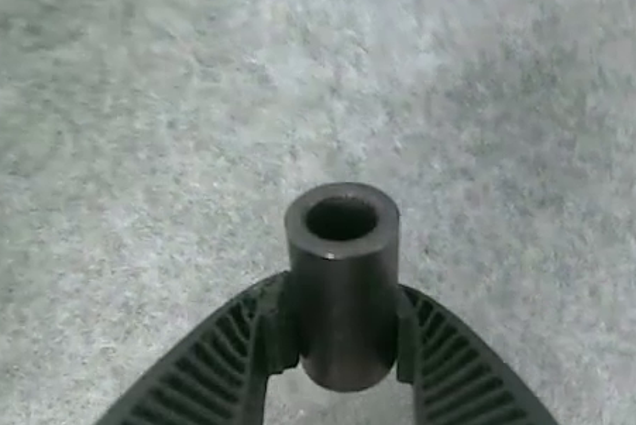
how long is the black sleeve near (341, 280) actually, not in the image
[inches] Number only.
1.7

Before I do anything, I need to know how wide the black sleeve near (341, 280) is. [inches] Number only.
0.8

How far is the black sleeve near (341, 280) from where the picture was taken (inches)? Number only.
4.4

